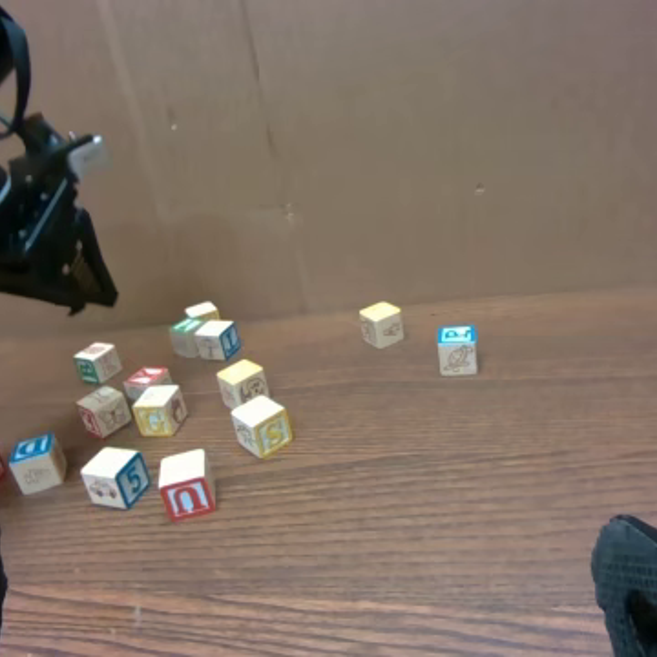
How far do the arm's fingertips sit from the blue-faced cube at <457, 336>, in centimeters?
40.3 cm

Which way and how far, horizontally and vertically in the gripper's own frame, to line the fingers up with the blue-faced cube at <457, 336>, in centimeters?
right: 11.5 cm, then down: 13.6 cm

